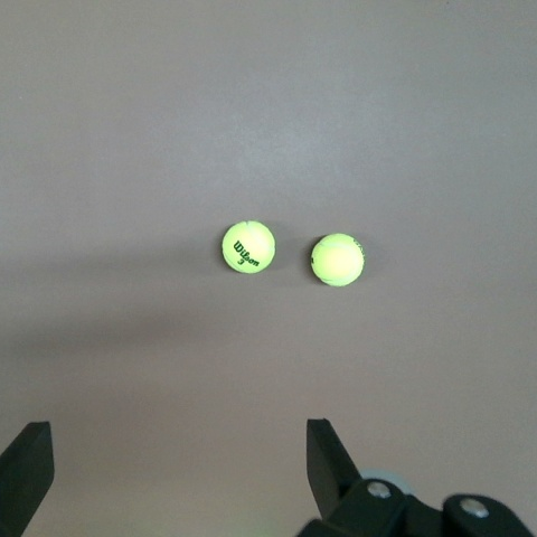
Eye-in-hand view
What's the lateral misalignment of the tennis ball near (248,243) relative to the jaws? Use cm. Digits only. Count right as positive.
+6.4

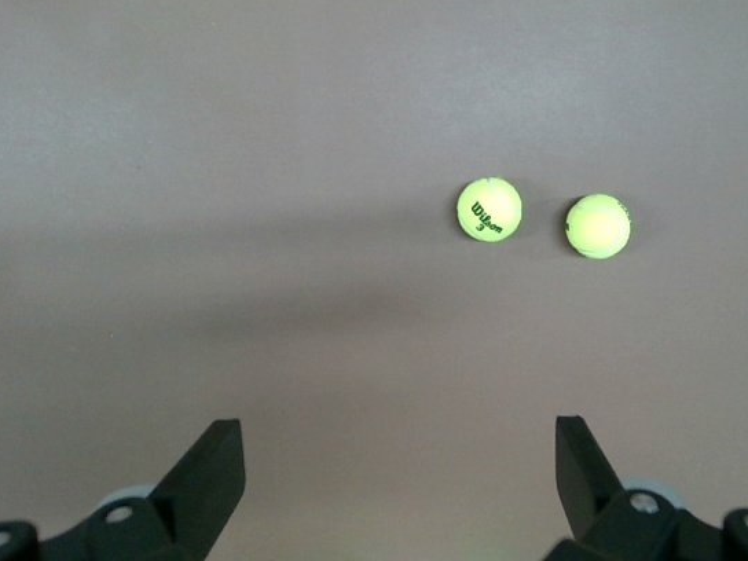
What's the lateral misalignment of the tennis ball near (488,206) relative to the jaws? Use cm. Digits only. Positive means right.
+6.8

